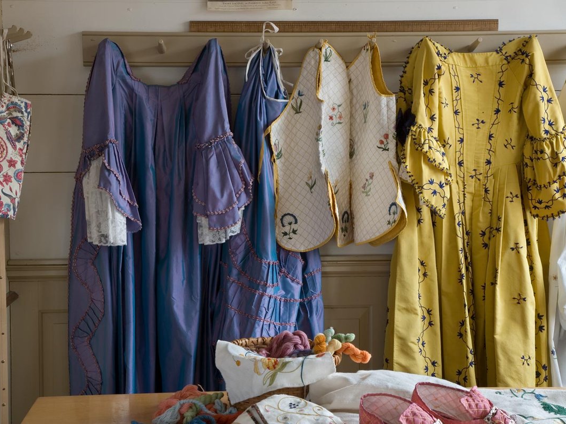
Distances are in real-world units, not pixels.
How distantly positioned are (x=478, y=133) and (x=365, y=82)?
0.42 meters

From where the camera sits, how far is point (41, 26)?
74.6 inches

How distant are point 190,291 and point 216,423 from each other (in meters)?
0.84

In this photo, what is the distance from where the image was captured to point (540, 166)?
180cm

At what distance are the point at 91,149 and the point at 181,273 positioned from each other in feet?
1.61

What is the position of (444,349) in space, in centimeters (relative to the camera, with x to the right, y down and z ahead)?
(55, 47, 191)

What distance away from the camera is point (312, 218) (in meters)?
1.87

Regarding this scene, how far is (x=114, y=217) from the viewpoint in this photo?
5.51 ft

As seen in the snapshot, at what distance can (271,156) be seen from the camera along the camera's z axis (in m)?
1.87

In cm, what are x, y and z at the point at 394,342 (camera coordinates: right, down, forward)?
(37, 44, 187)

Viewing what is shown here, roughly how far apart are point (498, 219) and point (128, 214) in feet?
3.96

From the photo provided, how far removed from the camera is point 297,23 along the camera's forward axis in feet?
6.39

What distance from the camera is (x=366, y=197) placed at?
187 centimetres

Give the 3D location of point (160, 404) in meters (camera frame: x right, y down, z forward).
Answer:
(-0.25, 0.39, 1.12)

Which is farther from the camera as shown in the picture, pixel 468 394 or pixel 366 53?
pixel 366 53

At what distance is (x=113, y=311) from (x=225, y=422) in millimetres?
891

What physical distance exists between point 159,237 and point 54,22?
830 mm

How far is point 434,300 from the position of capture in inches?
74.0

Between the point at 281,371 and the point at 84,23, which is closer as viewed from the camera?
the point at 281,371

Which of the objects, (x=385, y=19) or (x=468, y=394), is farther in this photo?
(x=385, y=19)

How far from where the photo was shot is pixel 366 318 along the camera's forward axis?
2.06 meters
